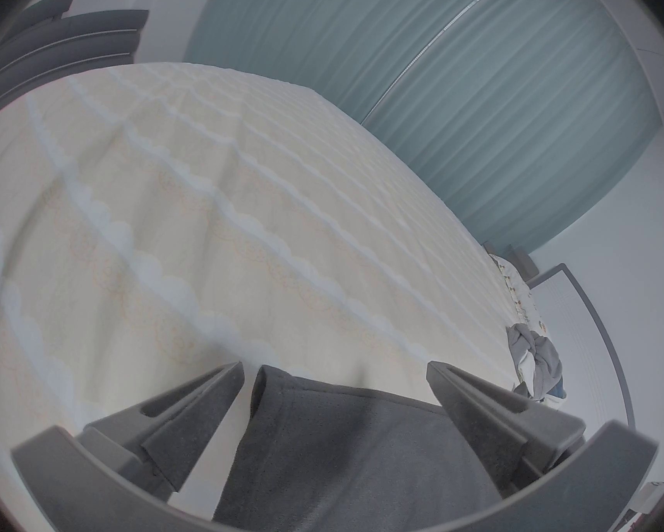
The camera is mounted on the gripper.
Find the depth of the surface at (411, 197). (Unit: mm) Somewhere near 524 mm.
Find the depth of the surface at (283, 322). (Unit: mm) Somewhere near 125 mm.
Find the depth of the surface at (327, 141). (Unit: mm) Somewhere near 390 mm.
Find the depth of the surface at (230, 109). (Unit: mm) Somewhere near 245 mm.
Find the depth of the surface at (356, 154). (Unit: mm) Somewhere near 451 mm.
